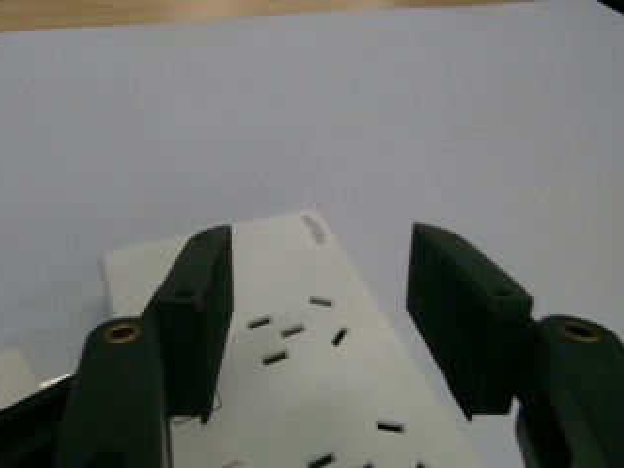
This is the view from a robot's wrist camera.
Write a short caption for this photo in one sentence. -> A dark two-fingered gripper hovers over a flat white object with small dark slots, resting on a pale surface.
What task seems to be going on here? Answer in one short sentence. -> The gripper seems to be positioned over a white slotted object, perhaps to pick it up or work on it.
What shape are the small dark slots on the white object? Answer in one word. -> Rectangular
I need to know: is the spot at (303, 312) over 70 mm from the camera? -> Yes
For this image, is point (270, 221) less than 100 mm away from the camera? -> No
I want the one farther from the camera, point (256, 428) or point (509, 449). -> Point (509, 449)
